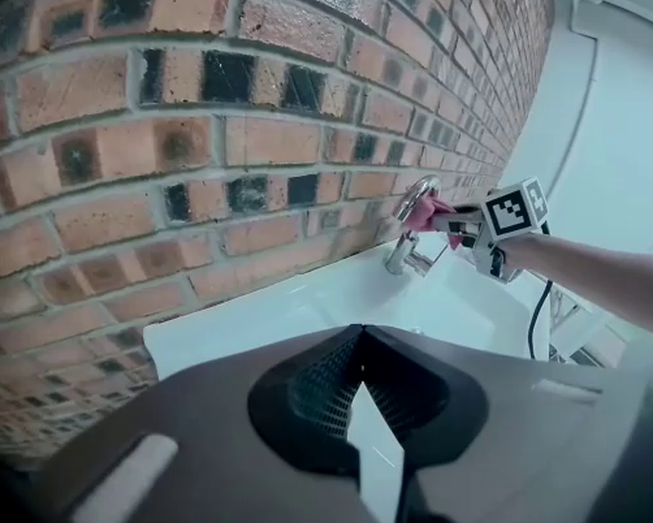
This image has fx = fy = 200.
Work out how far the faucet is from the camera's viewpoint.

0.426 meters

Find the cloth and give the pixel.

(432, 210)

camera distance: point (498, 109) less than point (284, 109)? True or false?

false

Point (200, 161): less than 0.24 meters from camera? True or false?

true

